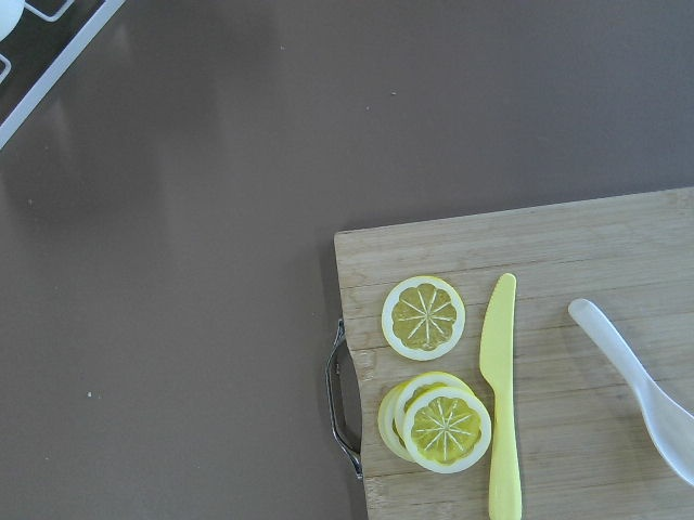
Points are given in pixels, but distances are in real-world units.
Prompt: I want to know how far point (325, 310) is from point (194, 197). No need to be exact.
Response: 120 mm

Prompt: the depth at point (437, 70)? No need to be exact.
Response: 351 mm

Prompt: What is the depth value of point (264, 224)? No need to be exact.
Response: 346 mm

